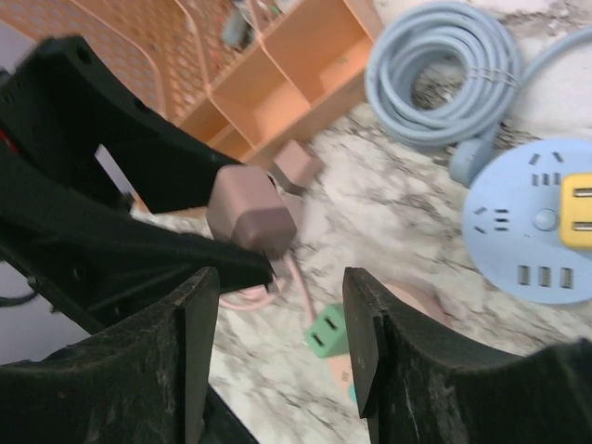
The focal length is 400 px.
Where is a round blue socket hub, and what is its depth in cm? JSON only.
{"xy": [542, 271], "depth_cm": 25.9}
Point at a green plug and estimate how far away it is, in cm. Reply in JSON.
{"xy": [326, 333], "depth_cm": 30.6}
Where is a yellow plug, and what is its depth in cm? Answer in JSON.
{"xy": [591, 206], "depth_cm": 20.7}
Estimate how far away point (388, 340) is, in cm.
8.7
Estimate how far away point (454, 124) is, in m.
0.292
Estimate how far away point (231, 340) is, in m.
0.484
